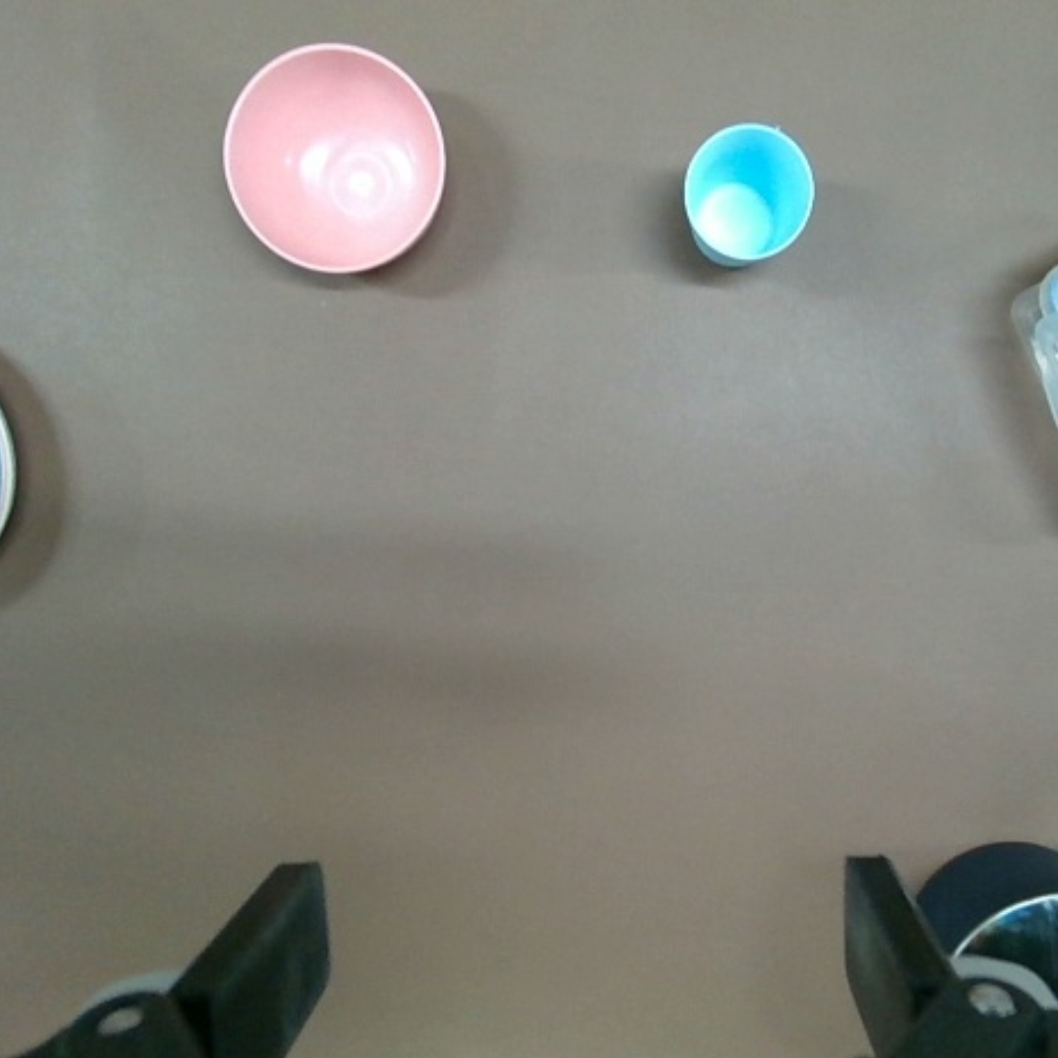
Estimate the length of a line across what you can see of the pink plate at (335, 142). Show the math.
True size ≈ 13.4 cm
Edges: (224, 158), (444, 158)
Apparent size = 444 − 224 = 220 px
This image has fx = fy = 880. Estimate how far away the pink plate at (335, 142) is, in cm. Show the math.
Distance = focal length × true size ÷ apparent size = 880 × 13.4 ÷ 220 = 53.6 cm
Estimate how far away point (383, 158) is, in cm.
57.4
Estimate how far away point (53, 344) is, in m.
0.599
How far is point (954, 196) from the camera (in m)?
0.596
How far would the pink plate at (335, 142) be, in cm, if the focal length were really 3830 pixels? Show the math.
Distance = focal length × true size ÷ apparent size = 3830 × 13.4 ÷ 220 = 233.3 cm
